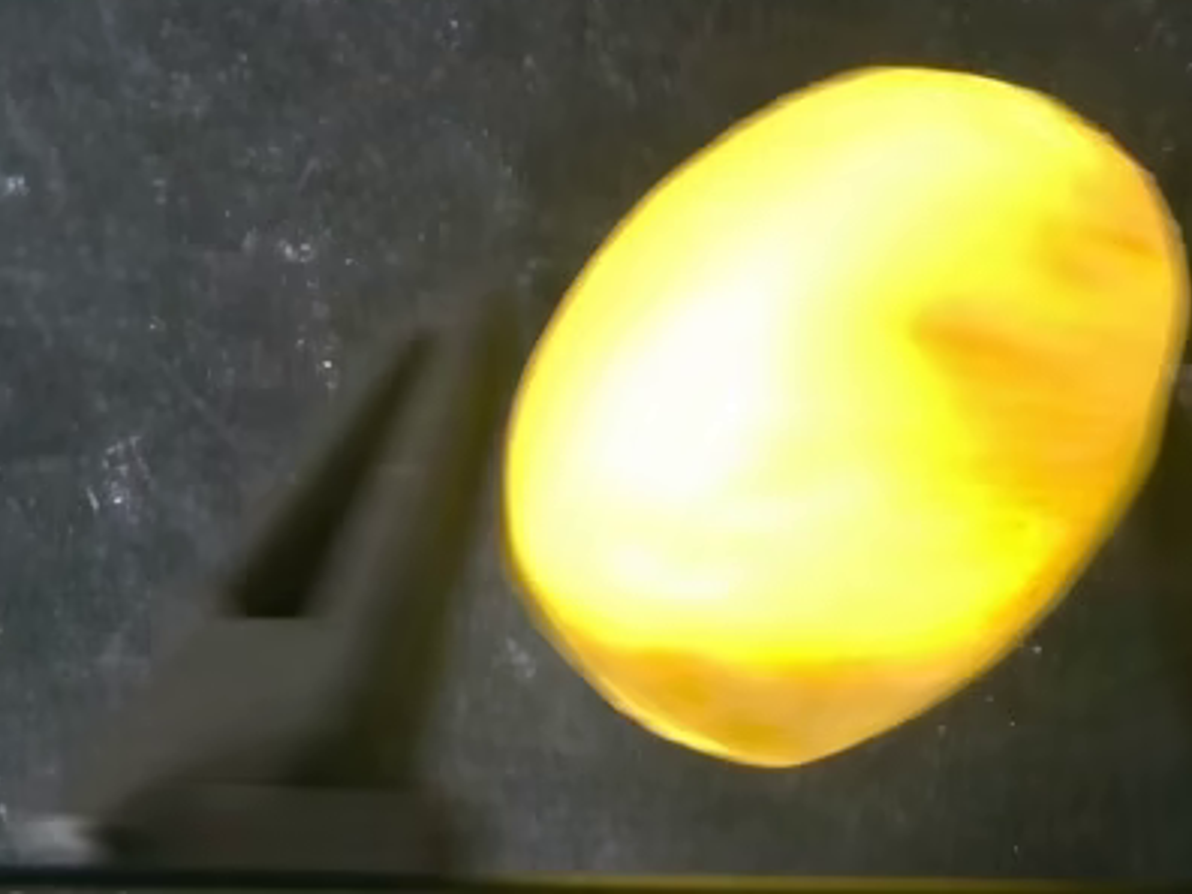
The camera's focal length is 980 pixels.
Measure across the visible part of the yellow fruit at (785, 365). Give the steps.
Real size ≈ 5.7 cm
Opposite edges: (608, 235), (1074, 577)
Size in the image = √((1074 - 608)² + (577 - 235)²) = 578 px
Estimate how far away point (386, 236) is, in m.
0.13
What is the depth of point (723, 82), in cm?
12.4
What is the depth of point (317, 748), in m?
0.07
